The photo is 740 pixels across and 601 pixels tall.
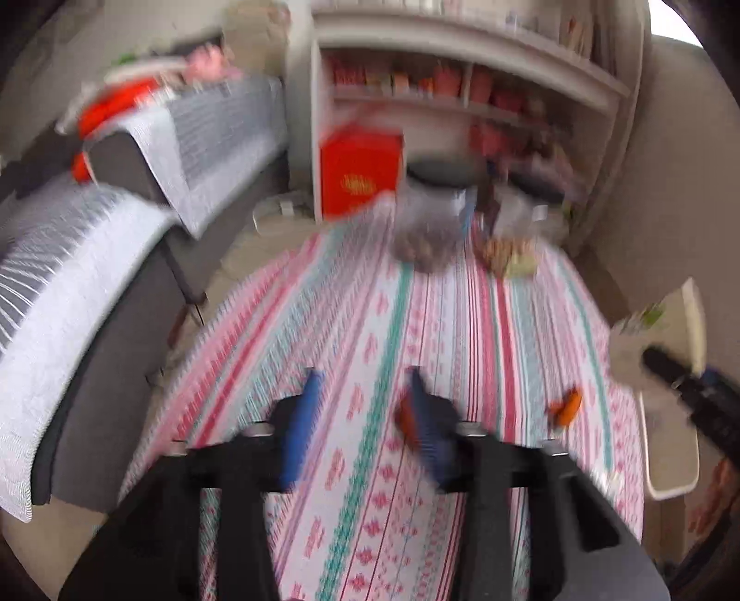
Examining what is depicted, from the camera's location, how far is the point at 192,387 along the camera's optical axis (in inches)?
10.60

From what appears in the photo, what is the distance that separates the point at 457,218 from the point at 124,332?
593 mm

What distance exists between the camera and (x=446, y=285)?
403 millimetres

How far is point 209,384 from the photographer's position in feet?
0.90

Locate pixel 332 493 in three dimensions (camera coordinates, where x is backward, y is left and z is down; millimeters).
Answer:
(-215, 29, 169)

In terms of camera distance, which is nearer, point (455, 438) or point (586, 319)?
point (455, 438)

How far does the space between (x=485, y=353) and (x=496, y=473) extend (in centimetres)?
29.4

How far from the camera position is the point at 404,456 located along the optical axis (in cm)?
24.3

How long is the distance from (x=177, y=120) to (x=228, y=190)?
284 millimetres

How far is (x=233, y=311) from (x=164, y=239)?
1.050 ft

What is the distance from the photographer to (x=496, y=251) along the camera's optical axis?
1.324 feet

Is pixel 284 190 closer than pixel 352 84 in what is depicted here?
No

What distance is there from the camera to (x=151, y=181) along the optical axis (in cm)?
38.8

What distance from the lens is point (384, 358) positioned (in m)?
0.32

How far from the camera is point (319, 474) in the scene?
22.7 centimetres

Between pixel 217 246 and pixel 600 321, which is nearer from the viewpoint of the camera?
pixel 600 321

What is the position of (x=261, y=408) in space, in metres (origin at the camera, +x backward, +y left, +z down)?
(-0.266, 0.106, 0.105)
